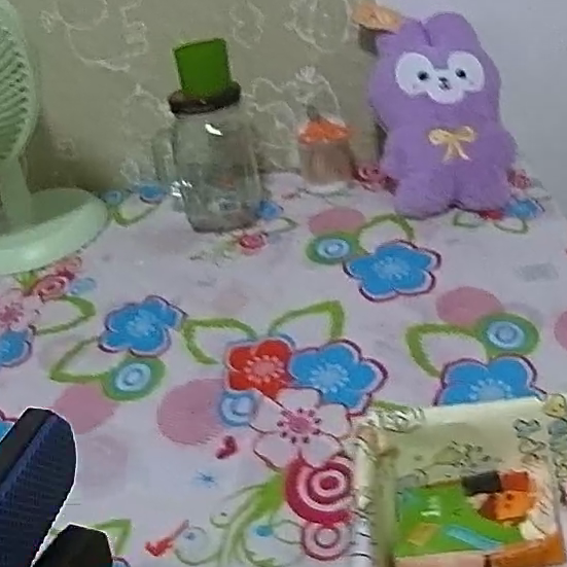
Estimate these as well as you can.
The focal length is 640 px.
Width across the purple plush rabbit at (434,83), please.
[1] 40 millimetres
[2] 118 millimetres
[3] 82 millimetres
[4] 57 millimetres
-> 2
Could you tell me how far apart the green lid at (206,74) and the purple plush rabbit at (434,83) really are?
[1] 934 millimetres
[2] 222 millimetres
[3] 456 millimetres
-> 2
